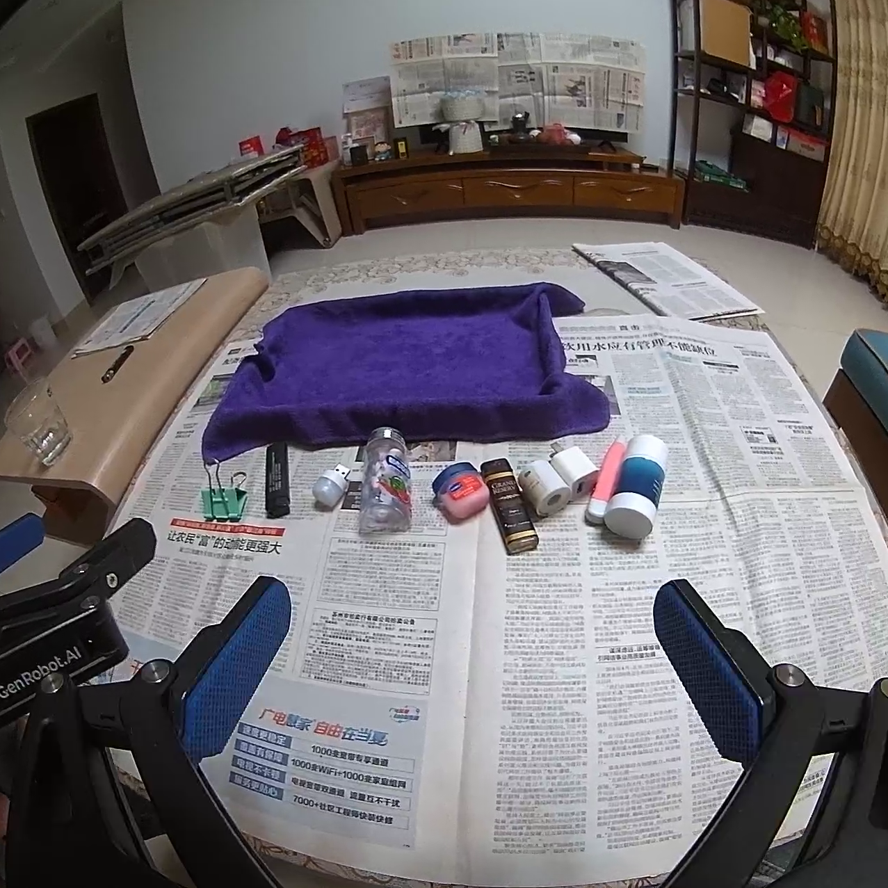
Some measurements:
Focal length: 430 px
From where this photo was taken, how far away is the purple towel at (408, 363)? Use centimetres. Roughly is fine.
About 44 cm.
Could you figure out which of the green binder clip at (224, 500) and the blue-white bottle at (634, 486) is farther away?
It would be the green binder clip.
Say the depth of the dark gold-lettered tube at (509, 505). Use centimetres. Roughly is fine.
It's about 31 cm away.
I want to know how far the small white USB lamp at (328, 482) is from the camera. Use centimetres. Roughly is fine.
Maybe 32 cm.
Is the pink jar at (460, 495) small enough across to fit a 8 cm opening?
yes
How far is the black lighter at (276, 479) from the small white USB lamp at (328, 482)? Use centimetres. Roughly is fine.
approx 6 cm
